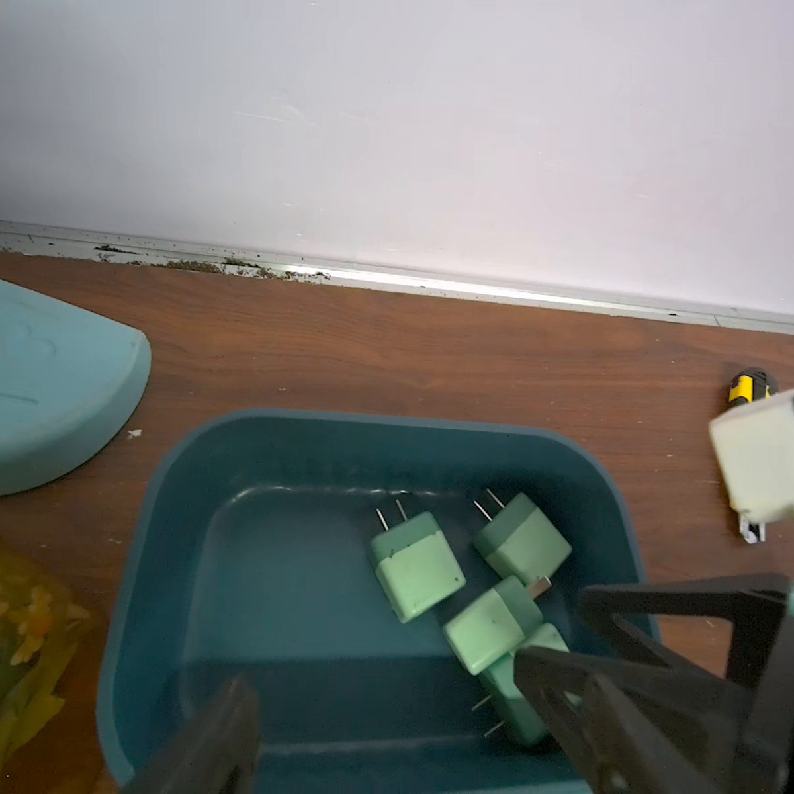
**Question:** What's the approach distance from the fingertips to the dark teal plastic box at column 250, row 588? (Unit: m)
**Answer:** Approx. 0.125 m.

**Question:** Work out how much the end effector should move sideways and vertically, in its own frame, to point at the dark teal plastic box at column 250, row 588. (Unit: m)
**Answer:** Left 0.091 m / down 0.099 m.

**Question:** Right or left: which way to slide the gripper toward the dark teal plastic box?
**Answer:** Left.

